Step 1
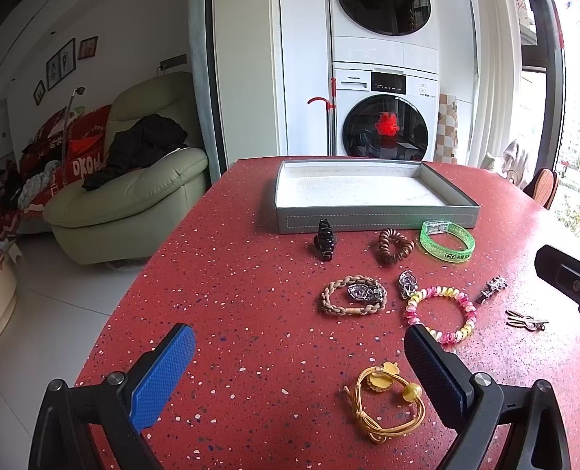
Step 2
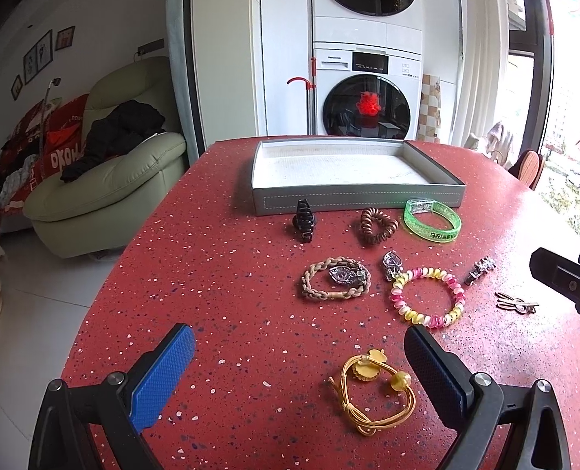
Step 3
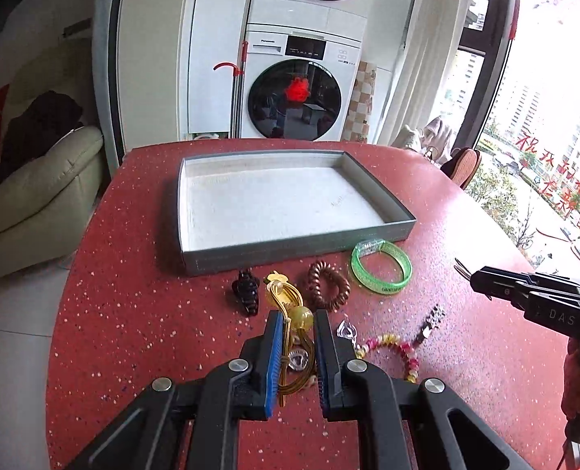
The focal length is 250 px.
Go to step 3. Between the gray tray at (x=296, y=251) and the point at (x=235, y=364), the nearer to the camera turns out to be the point at (x=235, y=364).
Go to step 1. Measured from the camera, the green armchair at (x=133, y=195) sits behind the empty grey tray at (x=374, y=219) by five hundred seventy-nine millimetres.
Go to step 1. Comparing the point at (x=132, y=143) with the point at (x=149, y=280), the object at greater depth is the point at (x=132, y=143).
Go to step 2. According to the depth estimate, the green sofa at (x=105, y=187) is eight hundred one millimetres from the camera.
